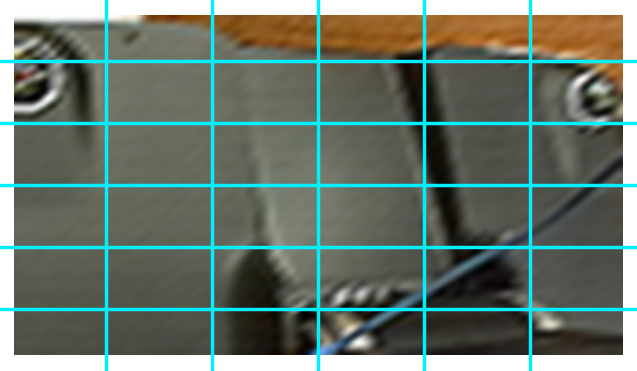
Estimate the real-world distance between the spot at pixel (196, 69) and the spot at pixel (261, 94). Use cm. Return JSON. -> {"answer_cm": 8.3}
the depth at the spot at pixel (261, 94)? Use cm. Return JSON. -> {"answer_cm": 55.0}
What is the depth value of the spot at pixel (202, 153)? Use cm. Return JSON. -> {"answer_cm": 46.0}
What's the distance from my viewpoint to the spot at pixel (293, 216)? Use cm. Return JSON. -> {"answer_cm": 50.7}
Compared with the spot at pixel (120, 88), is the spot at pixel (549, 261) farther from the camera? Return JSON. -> {"answer": true}
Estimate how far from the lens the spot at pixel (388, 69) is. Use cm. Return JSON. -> {"answer_cm": 62.2}
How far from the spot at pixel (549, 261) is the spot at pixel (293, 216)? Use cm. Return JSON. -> {"answer_cm": 25.2}
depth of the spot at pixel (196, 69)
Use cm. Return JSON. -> {"answer_cm": 48.3}
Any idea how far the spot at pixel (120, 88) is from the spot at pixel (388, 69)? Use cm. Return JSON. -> {"answer_cm": 28.7}
